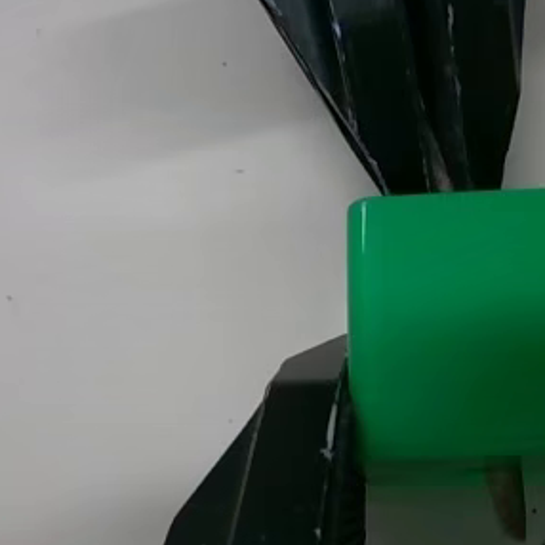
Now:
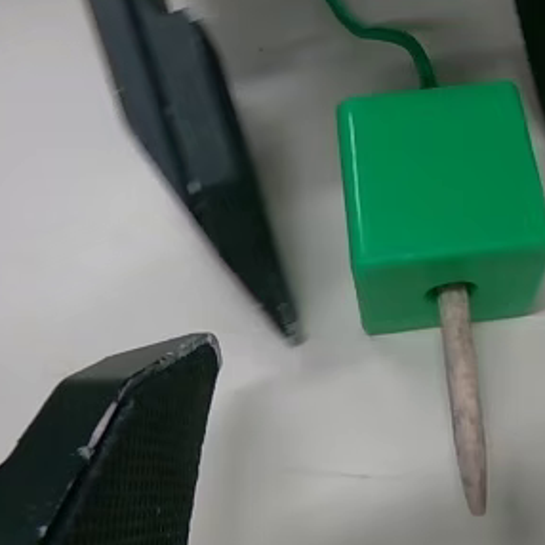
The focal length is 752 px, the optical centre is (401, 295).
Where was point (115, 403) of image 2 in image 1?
on the gripper
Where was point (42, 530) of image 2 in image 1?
on the gripper
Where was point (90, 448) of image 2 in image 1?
on the gripper
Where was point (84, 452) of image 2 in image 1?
on the gripper
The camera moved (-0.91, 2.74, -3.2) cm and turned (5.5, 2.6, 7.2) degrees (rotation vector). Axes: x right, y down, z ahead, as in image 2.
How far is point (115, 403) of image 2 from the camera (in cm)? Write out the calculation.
Match in image 1: it moves with the camera, so can't triangulate
Estimated depth ≈ 7.1 cm
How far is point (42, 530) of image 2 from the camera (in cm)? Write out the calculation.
Match in image 1: it moves with the camera, so can't triangulate
Estimated depth ≈ 5.8 cm
